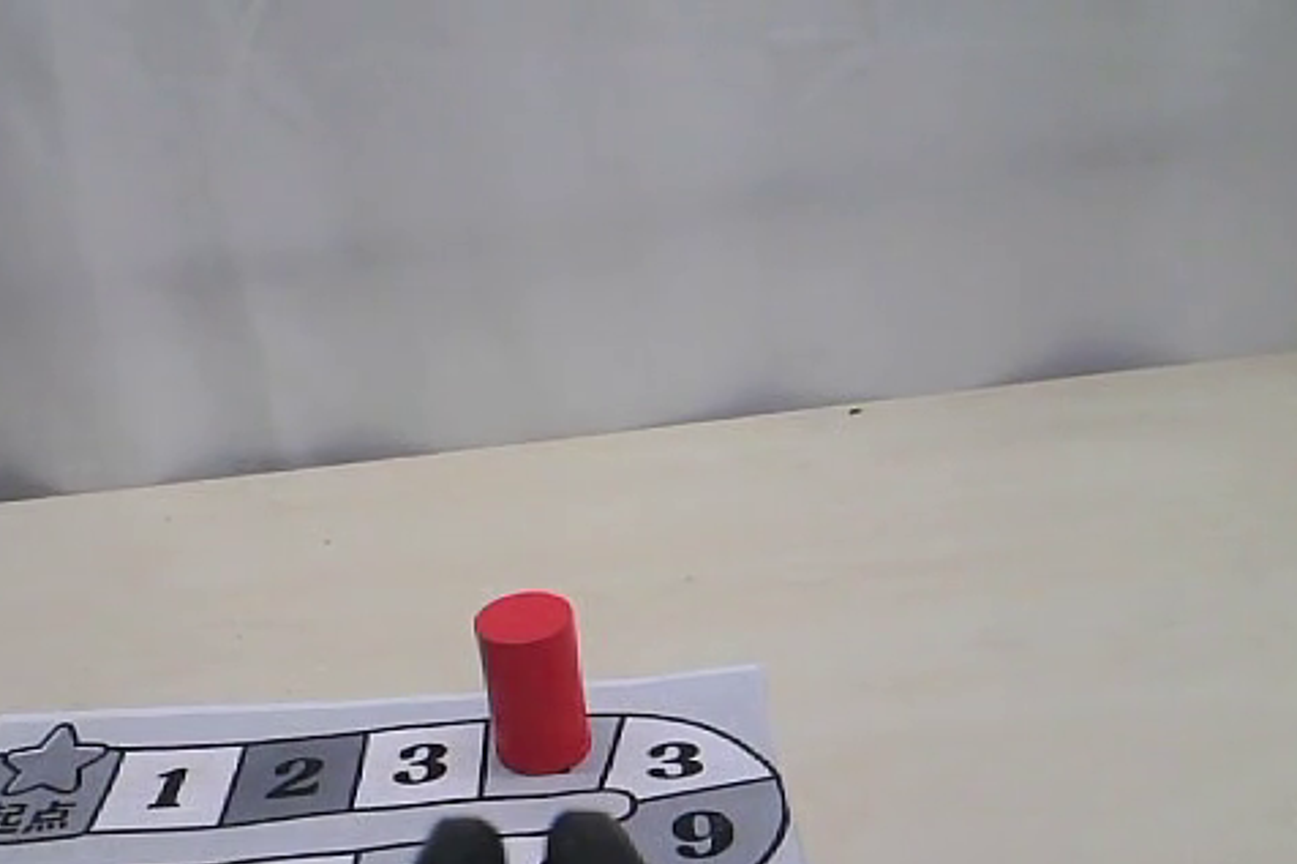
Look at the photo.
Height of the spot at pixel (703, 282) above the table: 7.3 centimeters
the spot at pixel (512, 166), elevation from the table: 14.0 centimeters
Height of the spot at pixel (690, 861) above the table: 0.0 centimeters
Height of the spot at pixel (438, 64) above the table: 19.0 centimeters
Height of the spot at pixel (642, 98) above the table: 16.3 centimeters
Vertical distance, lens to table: 28.5 centimeters
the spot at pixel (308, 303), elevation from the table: 8.7 centimeters
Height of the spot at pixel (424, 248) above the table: 10.7 centimeters
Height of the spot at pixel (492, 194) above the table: 12.9 centimeters
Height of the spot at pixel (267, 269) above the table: 10.6 centimeters
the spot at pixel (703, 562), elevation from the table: 0.0 centimeters
